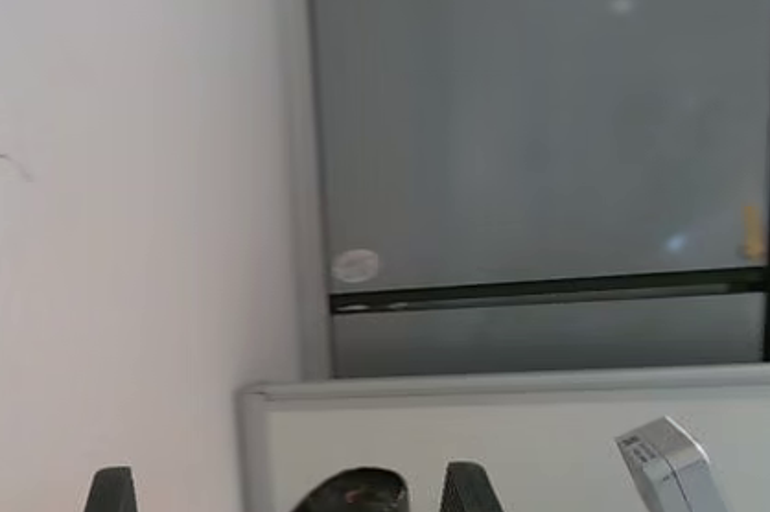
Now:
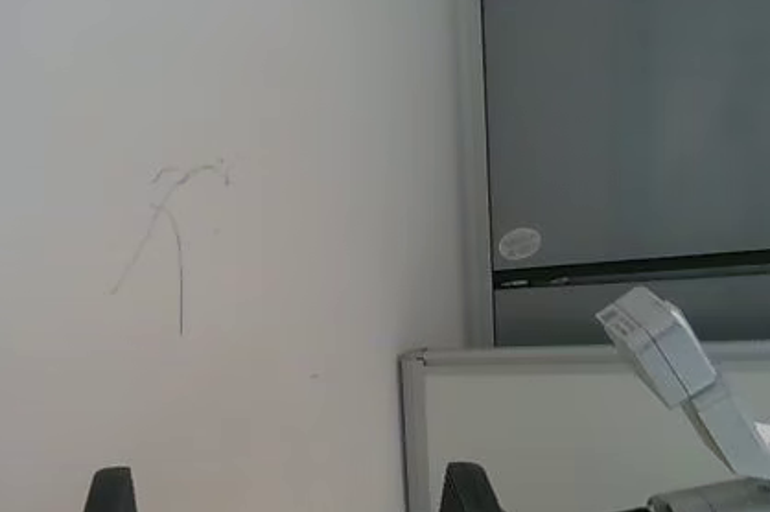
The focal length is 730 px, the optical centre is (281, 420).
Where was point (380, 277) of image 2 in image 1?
[213, 300]
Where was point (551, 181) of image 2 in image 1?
[385, 200]
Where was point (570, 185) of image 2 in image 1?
[404, 205]
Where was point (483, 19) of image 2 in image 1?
[310, 25]
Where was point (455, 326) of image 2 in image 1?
[291, 354]
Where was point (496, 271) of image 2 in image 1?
[333, 295]
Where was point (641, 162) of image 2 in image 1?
[474, 185]
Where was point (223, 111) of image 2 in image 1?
[19, 85]
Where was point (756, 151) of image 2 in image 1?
[580, 179]
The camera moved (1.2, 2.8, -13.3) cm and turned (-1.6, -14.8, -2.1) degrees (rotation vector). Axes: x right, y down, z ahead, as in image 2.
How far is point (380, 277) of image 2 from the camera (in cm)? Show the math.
Same point in image 1: (213, 300)
Lens distortion: small
Corrected for the turn = (213, 300) rotated by (1.6, 14.8, 2.1) degrees = (408, 279)
Parallax in x = 408 - 380 = 28 px
Pixels from centre = 408 - 281 = 127 px
Depth = (focal length * move right - pixels from centre * move ahead) / parallax = (730 * 1.2 - 127 * (-13.3)) / 28 = (876 - (-1689.1)) / 28 = 2565.1 / 28 = 91.6 cm
